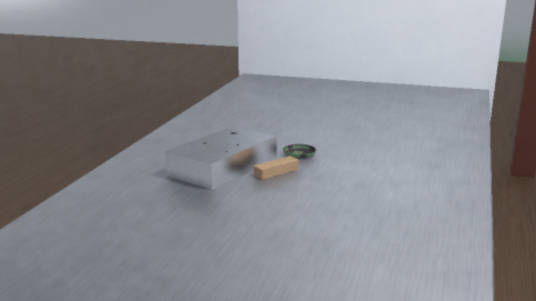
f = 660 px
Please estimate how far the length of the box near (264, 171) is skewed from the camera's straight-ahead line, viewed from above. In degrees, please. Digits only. 52
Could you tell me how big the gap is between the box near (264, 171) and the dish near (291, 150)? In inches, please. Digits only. 1
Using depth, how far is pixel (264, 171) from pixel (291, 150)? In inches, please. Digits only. 5
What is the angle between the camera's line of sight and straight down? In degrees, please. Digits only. 71
